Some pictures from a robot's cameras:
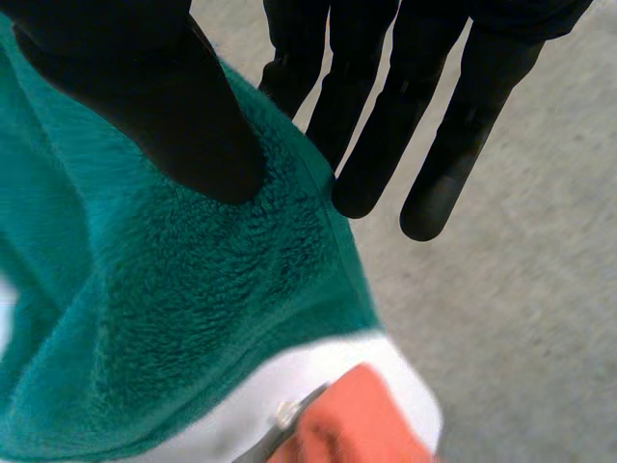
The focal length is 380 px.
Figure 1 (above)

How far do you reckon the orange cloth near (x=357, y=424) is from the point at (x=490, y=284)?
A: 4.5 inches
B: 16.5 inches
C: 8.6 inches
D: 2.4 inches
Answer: B: 16.5 inches
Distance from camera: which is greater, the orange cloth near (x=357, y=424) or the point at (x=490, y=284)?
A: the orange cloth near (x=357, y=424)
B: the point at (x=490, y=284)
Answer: B: the point at (x=490, y=284)
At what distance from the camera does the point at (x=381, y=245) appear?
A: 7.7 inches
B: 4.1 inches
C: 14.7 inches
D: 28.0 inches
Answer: D: 28.0 inches
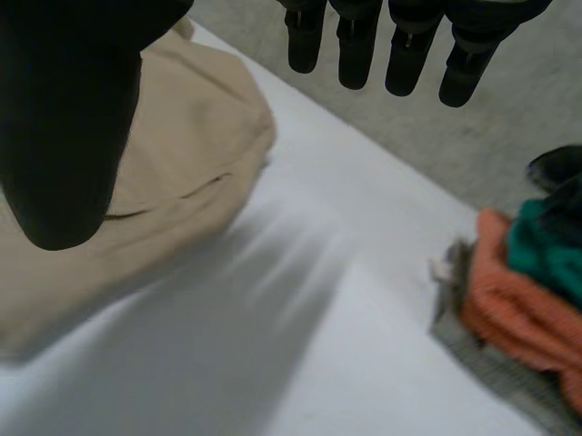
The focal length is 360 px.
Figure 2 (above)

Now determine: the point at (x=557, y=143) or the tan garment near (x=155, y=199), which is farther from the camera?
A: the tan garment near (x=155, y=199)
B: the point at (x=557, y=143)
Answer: B: the point at (x=557, y=143)
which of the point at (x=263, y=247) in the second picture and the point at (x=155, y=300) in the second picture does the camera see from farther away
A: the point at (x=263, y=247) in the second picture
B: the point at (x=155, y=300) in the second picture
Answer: A: the point at (x=263, y=247) in the second picture
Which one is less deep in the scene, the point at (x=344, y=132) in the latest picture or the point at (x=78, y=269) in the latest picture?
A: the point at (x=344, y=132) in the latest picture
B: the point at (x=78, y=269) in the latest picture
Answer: B: the point at (x=78, y=269) in the latest picture
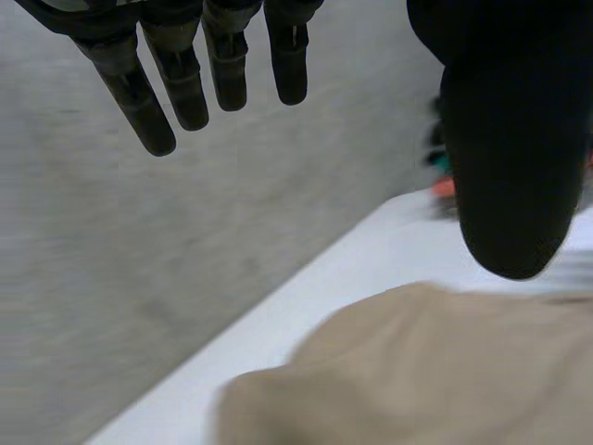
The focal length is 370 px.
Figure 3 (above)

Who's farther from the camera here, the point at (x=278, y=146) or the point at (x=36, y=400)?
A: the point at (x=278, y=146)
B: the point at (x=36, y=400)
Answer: A: the point at (x=278, y=146)
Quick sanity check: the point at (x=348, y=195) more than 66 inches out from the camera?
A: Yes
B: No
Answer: B: No
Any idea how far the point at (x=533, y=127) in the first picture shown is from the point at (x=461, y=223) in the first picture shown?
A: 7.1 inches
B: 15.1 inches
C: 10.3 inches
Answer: A: 7.1 inches
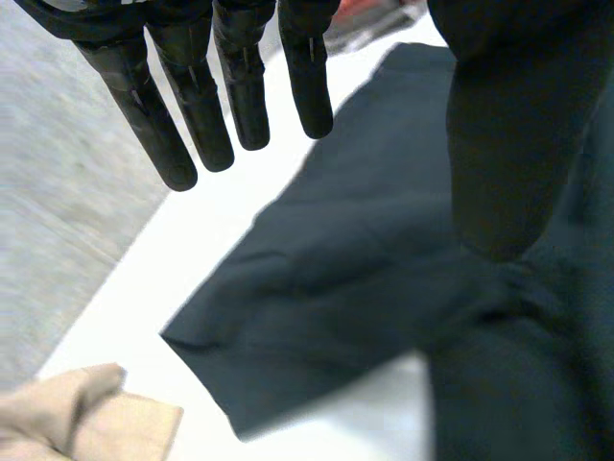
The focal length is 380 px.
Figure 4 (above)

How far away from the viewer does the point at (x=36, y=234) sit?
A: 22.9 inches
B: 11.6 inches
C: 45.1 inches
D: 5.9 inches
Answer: A: 22.9 inches
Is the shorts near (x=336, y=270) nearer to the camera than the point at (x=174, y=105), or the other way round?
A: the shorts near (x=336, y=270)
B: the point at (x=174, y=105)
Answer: A: the shorts near (x=336, y=270)
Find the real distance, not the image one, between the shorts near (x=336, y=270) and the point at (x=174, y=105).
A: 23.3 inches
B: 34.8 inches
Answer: A: 23.3 inches
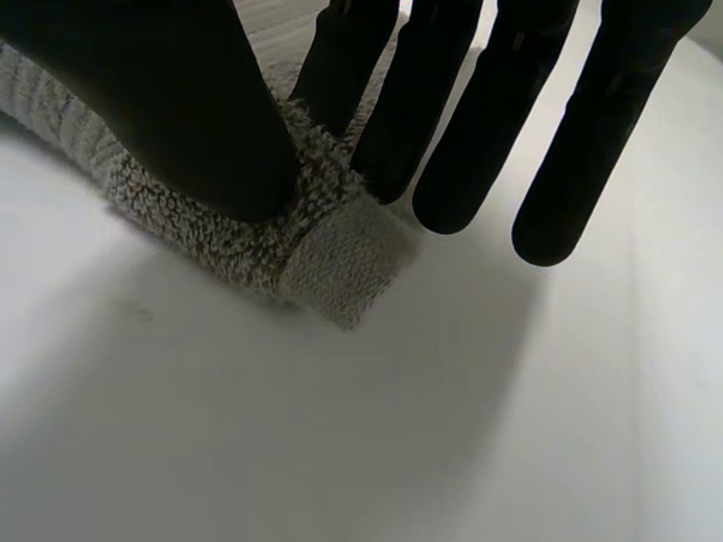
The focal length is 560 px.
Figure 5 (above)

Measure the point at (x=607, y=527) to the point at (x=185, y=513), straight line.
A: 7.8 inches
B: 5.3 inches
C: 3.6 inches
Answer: C: 3.6 inches
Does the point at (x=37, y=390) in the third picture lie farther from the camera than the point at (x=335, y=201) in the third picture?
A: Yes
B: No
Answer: B: No
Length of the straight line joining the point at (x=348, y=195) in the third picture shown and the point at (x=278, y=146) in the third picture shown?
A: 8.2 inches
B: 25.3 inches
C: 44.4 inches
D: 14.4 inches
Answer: A: 8.2 inches
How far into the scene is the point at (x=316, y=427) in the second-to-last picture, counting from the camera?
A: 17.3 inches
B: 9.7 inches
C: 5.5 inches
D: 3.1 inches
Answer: B: 9.7 inches
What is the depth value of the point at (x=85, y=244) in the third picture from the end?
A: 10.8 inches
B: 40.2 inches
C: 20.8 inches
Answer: C: 20.8 inches
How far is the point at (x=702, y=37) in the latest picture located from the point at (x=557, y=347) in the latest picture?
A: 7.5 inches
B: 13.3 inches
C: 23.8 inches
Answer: C: 23.8 inches
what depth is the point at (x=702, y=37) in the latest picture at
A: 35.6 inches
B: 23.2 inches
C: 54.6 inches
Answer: B: 23.2 inches
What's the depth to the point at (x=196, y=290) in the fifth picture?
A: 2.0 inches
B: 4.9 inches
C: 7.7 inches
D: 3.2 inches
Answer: B: 4.9 inches
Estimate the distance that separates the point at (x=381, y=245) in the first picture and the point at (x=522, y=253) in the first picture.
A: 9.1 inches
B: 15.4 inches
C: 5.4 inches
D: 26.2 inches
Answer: A: 9.1 inches
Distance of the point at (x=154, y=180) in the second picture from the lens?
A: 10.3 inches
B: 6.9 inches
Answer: A: 10.3 inches
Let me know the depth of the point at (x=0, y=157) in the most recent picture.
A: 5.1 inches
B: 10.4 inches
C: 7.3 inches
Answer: A: 5.1 inches
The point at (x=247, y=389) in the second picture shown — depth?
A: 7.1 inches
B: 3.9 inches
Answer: A: 7.1 inches
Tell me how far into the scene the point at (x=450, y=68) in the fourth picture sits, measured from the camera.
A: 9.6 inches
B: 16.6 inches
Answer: B: 16.6 inches
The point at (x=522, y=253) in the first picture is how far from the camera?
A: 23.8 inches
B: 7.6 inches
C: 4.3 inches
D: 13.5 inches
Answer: A: 23.8 inches
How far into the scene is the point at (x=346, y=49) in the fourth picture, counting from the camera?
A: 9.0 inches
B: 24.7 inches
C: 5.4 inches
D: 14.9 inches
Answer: B: 24.7 inches
